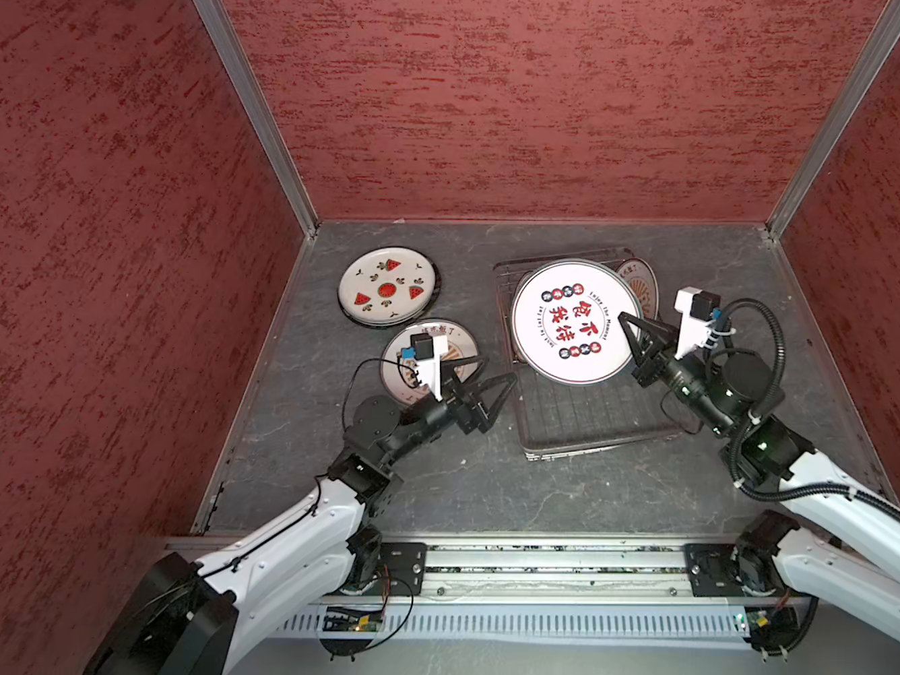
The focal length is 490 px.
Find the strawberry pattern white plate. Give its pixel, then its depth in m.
(382, 285), 1.083 m
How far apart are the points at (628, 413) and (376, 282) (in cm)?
60.3
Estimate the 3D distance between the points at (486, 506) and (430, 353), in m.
0.323
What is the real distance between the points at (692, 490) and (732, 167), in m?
0.729
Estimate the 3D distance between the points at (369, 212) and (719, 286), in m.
0.883
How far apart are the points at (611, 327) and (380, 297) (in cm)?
54.9
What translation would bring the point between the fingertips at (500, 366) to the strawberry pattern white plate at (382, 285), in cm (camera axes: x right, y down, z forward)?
-27.9, -11.2, 34.3
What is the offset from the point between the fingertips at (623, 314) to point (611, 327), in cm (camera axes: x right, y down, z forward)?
-1.7, 1.9, 0.8
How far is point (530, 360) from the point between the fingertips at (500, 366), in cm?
5.1
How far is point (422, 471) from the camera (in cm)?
85.6
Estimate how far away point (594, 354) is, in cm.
74.9
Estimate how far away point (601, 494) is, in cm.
83.2
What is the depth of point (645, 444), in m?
0.884
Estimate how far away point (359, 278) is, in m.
1.096
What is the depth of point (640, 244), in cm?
121.7
